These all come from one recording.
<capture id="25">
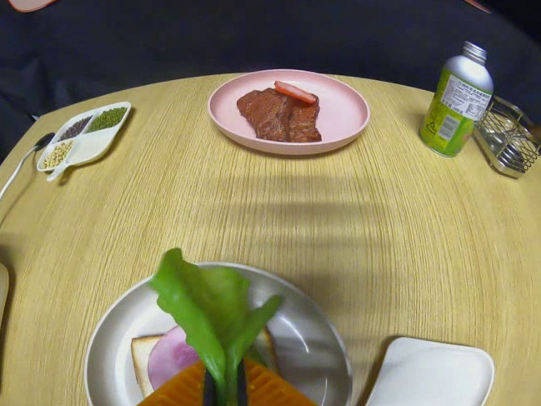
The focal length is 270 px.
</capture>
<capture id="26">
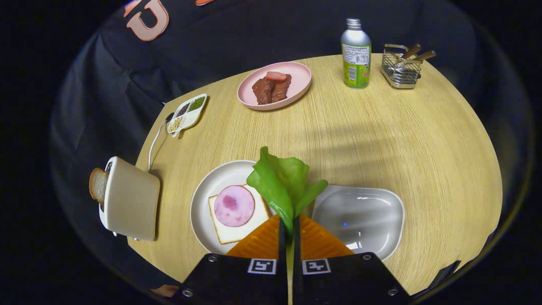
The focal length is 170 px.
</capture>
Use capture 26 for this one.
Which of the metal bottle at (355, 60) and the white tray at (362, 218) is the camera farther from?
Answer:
the metal bottle
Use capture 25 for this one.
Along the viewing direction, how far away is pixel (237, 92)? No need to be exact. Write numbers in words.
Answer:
thirty-eight centimetres
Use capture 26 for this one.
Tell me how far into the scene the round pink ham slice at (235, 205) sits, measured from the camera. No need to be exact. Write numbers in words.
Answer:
twenty-six centimetres
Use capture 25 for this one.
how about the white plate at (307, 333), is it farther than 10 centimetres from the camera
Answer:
yep
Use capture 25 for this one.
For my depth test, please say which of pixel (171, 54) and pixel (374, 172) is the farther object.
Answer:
pixel (171, 54)
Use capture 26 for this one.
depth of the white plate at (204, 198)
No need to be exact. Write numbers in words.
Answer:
thirty centimetres
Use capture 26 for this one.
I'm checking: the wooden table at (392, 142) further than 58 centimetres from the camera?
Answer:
nope
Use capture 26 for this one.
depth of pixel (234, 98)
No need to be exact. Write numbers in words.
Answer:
forty-seven centimetres
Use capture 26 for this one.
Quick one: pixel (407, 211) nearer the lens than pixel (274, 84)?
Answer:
yep
